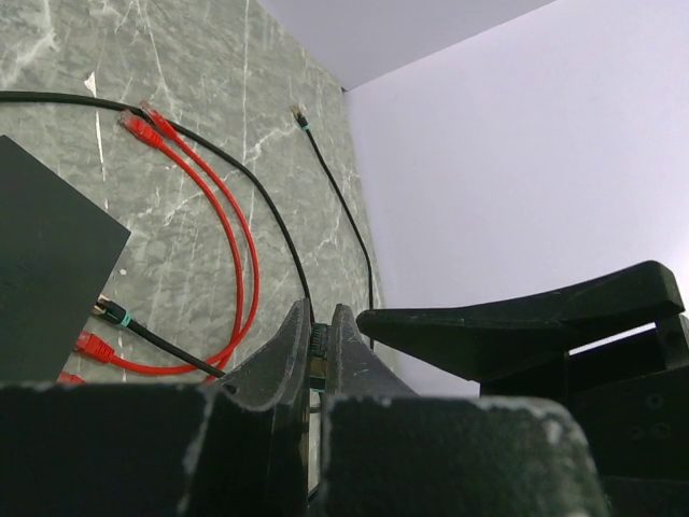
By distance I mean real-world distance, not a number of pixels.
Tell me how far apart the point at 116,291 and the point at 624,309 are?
330mm

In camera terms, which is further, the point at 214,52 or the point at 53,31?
the point at 214,52

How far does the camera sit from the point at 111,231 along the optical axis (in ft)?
1.008

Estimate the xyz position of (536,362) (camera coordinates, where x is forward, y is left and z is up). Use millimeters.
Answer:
(181, -84, -44)

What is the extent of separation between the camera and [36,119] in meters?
0.302

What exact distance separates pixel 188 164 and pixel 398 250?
544 mm

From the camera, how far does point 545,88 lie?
2.571 feet

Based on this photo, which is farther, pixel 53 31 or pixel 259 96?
pixel 259 96

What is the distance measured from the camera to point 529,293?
78.2cm

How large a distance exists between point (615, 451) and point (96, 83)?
0.429 meters

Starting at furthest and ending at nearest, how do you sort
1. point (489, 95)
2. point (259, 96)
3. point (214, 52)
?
point (489, 95) → point (259, 96) → point (214, 52)

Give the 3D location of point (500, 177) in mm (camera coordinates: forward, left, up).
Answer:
(813, -304, 163)

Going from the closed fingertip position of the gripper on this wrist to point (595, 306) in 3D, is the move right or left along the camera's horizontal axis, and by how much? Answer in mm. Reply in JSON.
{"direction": "right", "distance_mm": 101}

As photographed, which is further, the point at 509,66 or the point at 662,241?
the point at 509,66

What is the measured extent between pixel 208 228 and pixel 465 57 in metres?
0.684

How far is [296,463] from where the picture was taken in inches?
2.70

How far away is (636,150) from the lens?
71.5 centimetres

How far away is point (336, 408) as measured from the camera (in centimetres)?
3.3

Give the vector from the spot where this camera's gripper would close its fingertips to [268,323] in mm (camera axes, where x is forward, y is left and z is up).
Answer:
(344, 81, -55)

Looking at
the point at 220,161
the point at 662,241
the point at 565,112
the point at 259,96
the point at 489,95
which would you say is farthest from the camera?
the point at 489,95

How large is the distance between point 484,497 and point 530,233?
2.729 feet

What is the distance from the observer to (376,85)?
0.939 m

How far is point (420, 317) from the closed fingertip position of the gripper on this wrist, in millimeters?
48

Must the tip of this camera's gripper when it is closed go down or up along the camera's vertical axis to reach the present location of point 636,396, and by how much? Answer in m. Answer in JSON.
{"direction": "down", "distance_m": 0.030}

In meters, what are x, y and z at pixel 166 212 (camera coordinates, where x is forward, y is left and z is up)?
(0.393, 0.165, 0.046)

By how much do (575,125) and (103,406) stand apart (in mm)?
889

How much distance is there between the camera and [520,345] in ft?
0.568
